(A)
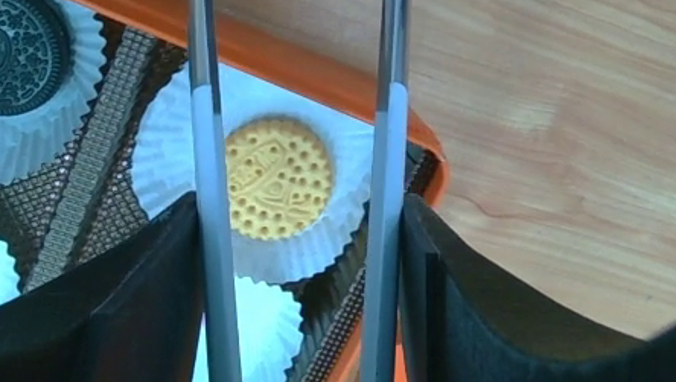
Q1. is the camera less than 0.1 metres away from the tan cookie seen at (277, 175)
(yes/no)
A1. No.

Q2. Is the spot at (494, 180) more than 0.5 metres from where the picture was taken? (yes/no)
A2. No.

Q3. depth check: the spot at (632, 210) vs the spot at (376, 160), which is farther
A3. spot at (632, 210)

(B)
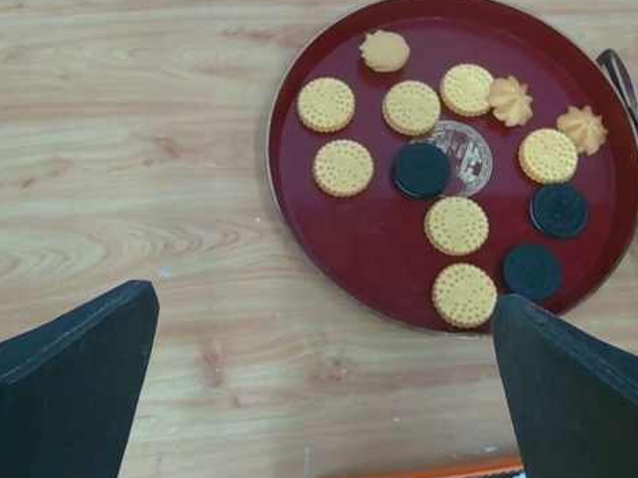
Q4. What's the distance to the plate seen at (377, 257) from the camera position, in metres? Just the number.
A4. 0.458

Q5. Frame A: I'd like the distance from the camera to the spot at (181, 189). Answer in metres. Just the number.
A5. 0.249

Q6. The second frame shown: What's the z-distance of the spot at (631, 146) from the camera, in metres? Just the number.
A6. 0.474

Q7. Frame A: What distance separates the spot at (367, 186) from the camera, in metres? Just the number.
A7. 0.252

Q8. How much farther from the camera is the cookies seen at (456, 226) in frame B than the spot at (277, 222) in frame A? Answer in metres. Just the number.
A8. 0.199

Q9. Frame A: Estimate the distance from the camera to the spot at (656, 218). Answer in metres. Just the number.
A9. 0.305

